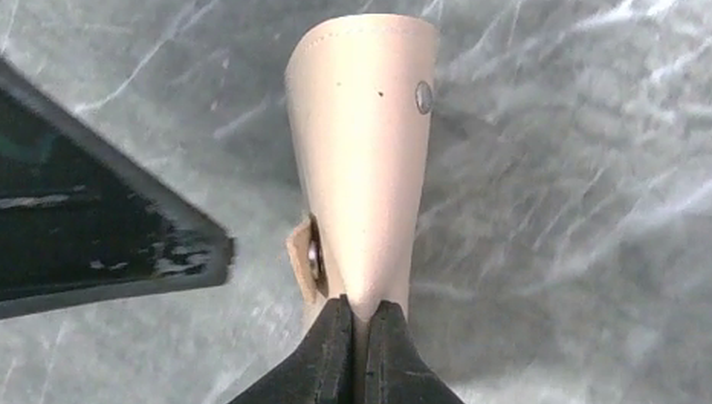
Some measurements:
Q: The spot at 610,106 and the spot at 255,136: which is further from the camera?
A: spot at 255,136
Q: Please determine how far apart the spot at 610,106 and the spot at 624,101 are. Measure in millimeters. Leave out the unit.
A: 4
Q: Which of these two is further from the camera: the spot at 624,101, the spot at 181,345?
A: spot at 181,345
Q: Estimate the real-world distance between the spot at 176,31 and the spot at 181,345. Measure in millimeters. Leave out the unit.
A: 116
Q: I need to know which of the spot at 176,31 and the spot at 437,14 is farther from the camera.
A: spot at 176,31
